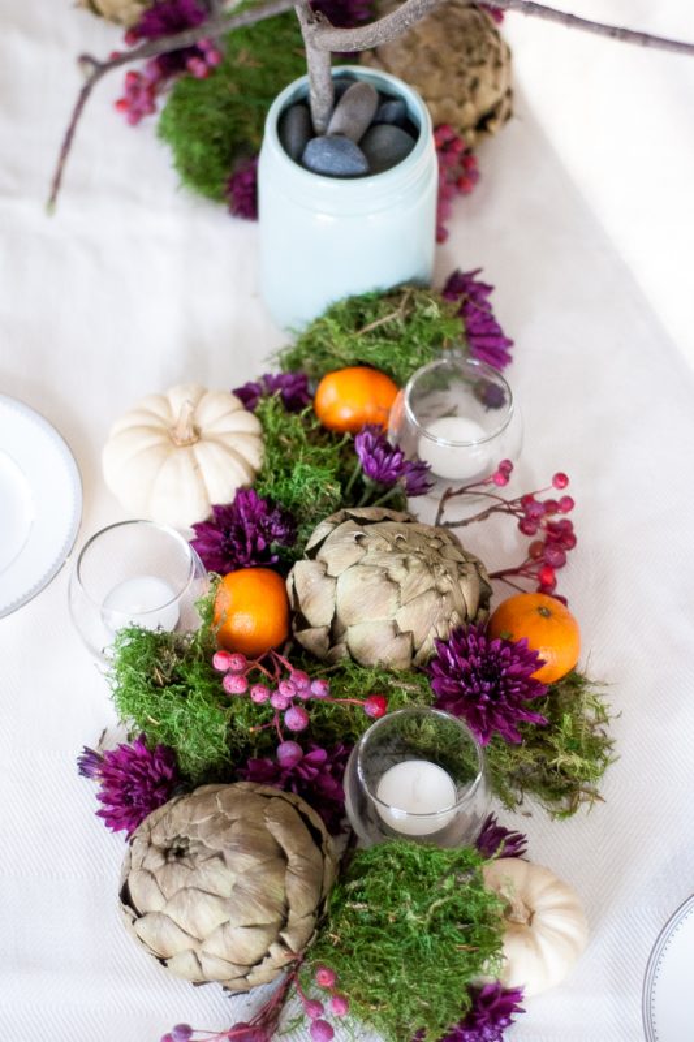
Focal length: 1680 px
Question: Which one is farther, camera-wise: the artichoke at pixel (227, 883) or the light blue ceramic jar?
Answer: The light blue ceramic jar.

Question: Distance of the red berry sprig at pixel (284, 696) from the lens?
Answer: Around 88.1 cm.

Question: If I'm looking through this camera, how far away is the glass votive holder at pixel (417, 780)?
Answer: Around 87.2 cm.

